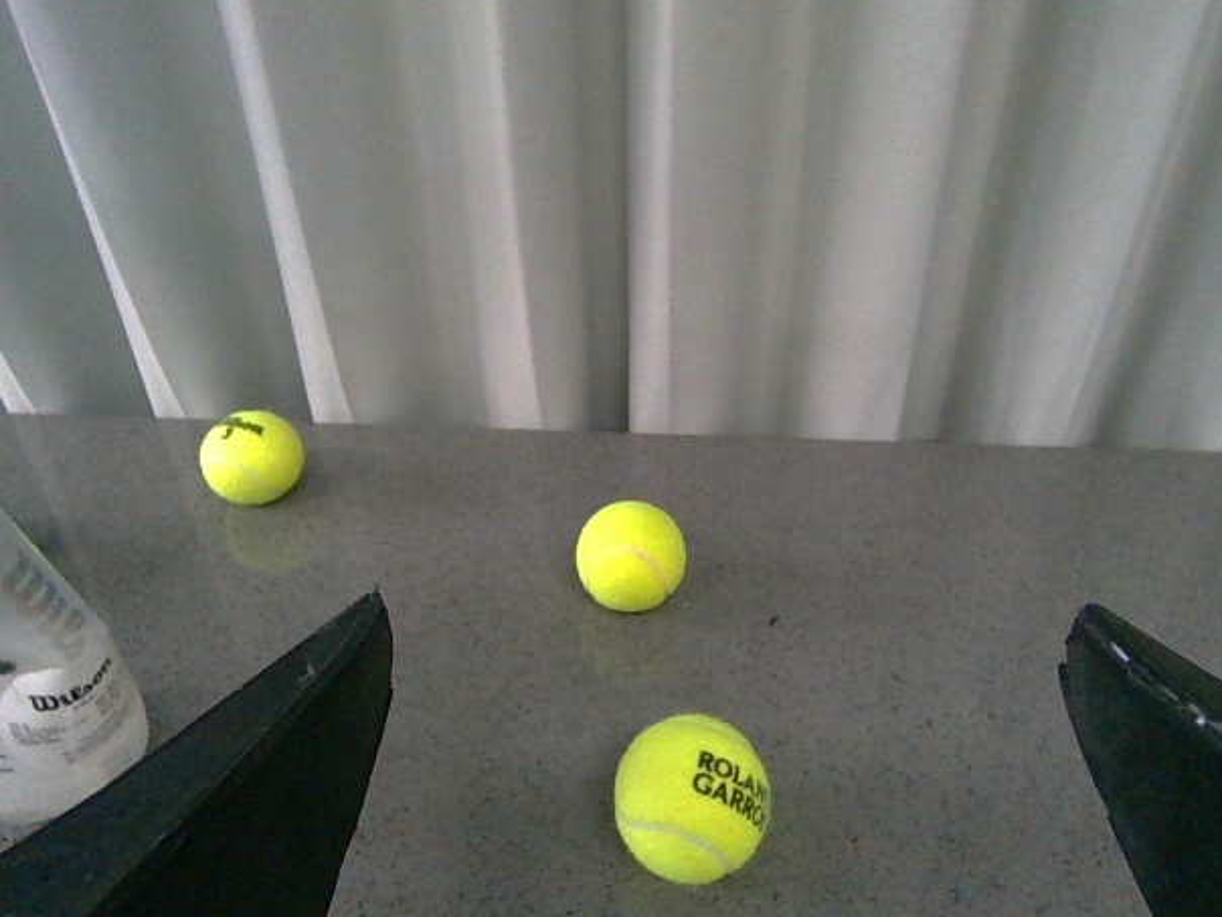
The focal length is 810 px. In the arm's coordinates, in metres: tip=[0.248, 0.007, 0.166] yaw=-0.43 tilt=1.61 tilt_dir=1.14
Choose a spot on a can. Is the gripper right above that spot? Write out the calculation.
Can: at (49, 685)
Spot straight below the gripper: below the image
Offset right in the image ≈ -0.270 m
Offset up in the image ≈ 0.174 m
Image right, in the arm's axes = (cos(yaw), sin(yaw)) = (cos(-0.43), sin(-0.43)) = (0.909, -0.417)
Image up, in the arm's axes = (-sin(yaw), cos(yaw)) = (0.417, 0.909)
Move = offset right × image right + offset up × image up = -0.270 × (0.909, -0.417) + 0.174 × (0.417, 0.909) = (-0.173, 0.271) m
New position = tip + move = (0.248, 0.007) + (-0.173, 0.271) = (0.075, 0.278) m
Length of the move = √((-0.173)² + 0.271²) = 0.322 m
Lined up (within 0.02 m)? 0.322 ≥ 0.02, so no
